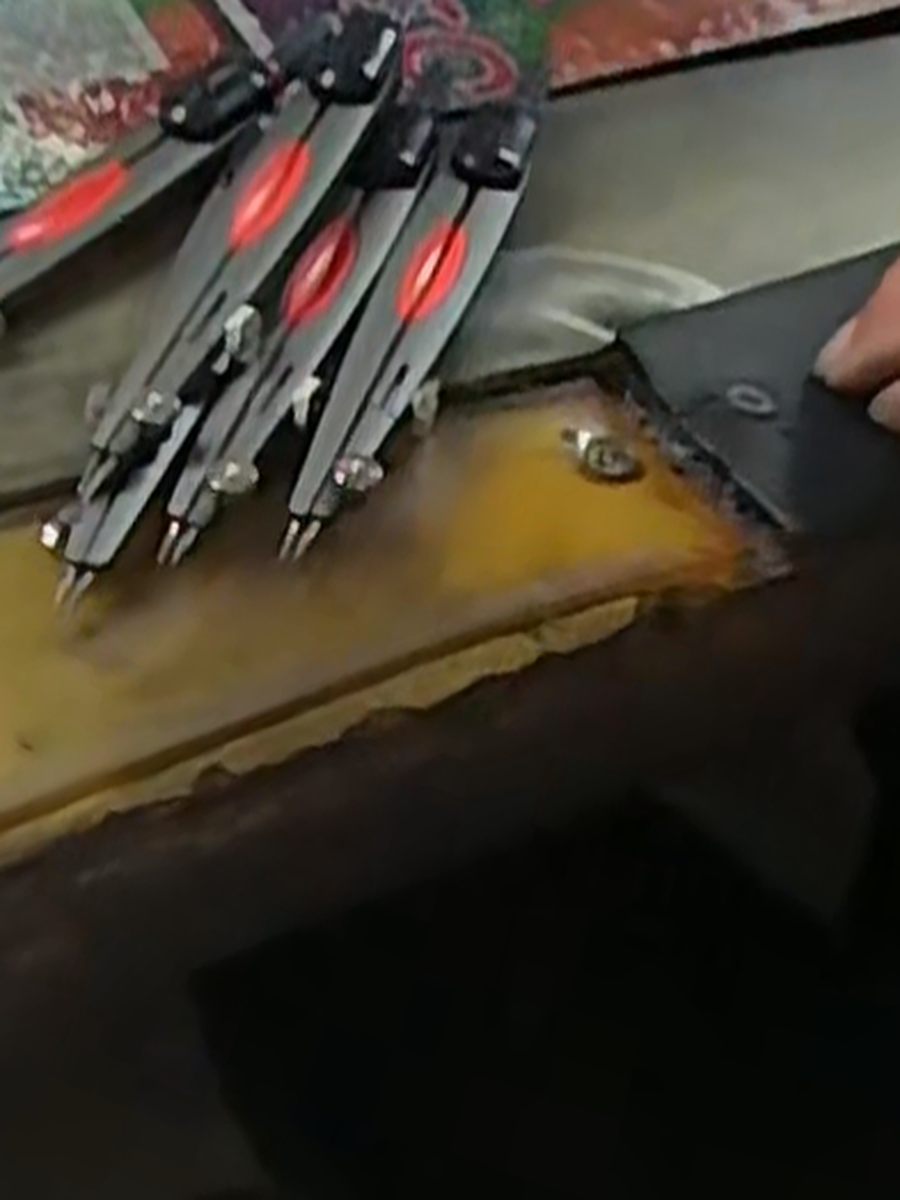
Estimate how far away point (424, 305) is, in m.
0.239
